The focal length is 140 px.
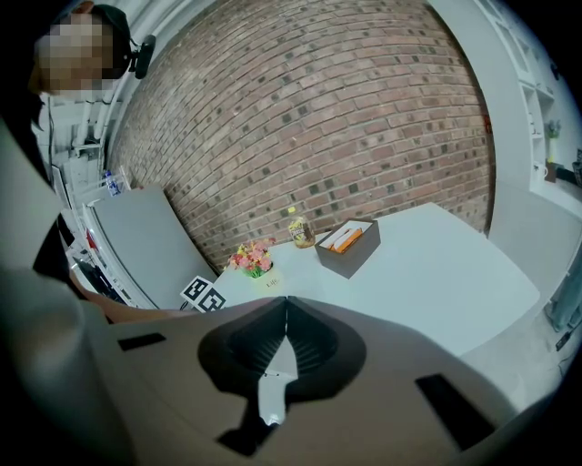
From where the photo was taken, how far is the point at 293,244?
2.490 feet

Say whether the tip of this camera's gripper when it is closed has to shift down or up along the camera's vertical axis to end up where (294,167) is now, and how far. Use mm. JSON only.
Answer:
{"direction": "up", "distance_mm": 351}

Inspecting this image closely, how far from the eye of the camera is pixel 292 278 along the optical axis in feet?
1.67

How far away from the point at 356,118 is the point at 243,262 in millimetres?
735

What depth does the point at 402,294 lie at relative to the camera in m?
0.27

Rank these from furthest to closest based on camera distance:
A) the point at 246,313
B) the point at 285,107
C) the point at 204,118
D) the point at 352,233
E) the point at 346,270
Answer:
the point at 204,118 → the point at 285,107 → the point at 352,233 → the point at 346,270 → the point at 246,313

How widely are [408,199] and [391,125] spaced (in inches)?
14.54

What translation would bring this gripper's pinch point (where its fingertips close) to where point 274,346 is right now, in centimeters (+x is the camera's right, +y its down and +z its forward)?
(-0.5, 3.8, -1.8)

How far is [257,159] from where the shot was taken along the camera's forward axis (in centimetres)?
63.8

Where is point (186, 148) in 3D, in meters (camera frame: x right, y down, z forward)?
(-0.650, -0.512, 0.672)

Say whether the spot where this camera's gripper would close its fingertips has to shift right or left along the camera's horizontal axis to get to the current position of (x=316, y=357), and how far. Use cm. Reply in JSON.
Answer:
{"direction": "right", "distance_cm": 2.4}

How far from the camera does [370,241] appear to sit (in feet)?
1.38

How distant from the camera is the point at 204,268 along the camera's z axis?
97.8 cm

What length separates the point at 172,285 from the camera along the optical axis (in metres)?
0.71

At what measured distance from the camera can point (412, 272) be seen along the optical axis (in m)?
0.30

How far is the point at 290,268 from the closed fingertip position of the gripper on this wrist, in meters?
0.48

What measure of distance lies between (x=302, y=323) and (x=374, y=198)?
0.70 meters

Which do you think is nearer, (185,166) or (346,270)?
(346,270)

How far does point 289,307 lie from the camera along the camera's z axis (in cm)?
9.9

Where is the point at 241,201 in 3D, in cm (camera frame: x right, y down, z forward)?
(-28.2, -16.5, 76.4)

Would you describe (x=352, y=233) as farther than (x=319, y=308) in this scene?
Yes

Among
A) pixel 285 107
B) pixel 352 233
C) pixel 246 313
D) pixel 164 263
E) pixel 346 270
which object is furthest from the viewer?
pixel 164 263

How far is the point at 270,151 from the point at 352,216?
1.708 ft

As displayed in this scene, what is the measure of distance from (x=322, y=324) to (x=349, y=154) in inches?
26.36

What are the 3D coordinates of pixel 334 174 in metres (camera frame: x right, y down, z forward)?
(0.206, -0.261, 0.602)

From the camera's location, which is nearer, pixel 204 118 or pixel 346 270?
pixel 346 270

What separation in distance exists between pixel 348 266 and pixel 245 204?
0.63m
